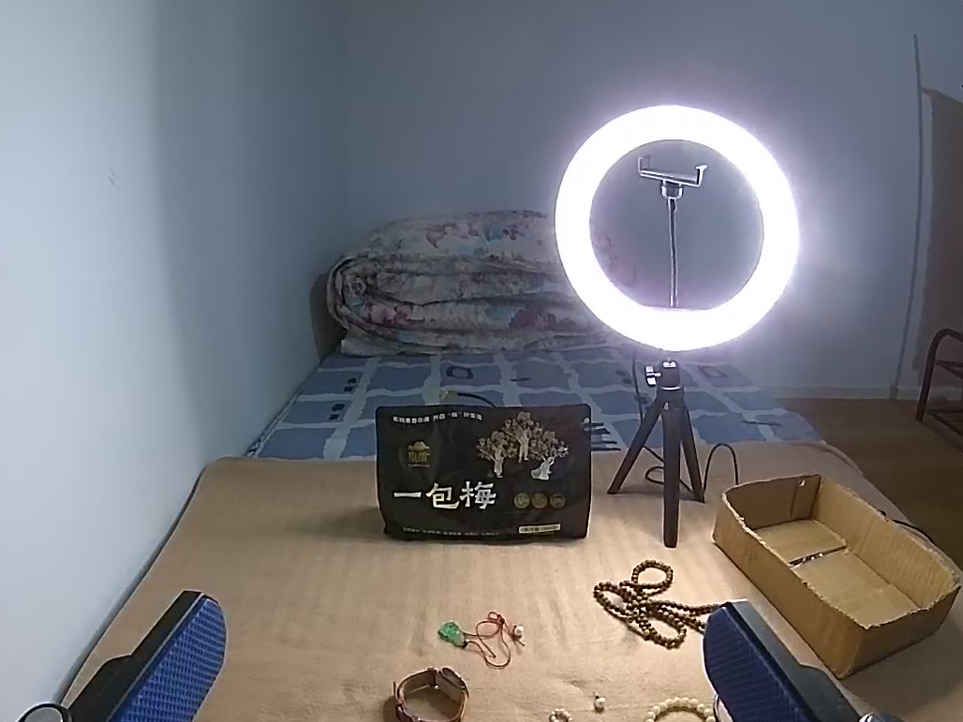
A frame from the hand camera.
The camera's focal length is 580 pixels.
In the real world, how long is the black snack bag? In inches, please. Digits only.
9

how wide would u say the black snack bag is
In inches, please. Digits only.
6

How far from the camera would you say the cardboard box at <855, 582> is? In inches, please. Digits only.
20

